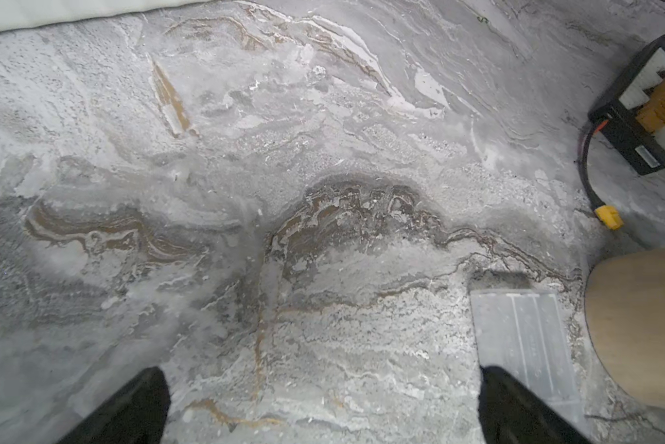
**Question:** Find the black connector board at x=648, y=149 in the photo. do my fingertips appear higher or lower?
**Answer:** In the photo, the fingertips appear lower than the black connector board at x=648, y=149.

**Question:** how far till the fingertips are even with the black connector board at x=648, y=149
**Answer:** Close to 19.8 centimeters.

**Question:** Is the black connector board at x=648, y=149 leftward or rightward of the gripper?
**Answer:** That's right.

